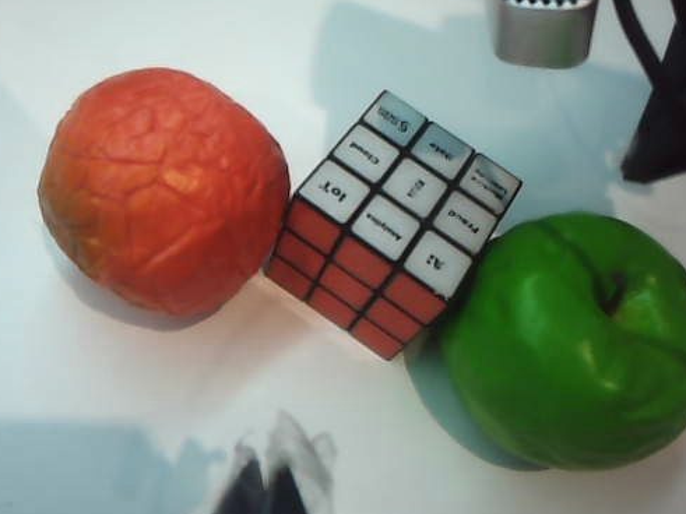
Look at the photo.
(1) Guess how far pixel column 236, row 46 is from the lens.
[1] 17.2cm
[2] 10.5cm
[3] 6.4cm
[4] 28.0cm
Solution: [4] 28.0cm
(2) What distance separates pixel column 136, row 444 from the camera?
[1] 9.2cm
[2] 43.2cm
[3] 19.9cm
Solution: [3] 19.9cm
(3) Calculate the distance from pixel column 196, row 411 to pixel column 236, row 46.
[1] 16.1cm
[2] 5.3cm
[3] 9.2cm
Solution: [1] 16.1cm
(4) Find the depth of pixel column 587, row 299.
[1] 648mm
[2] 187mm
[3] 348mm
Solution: [2] 187mm
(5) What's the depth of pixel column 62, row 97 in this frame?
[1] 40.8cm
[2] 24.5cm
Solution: [2] 24.5cm
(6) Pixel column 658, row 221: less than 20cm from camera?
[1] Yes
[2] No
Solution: [2] No
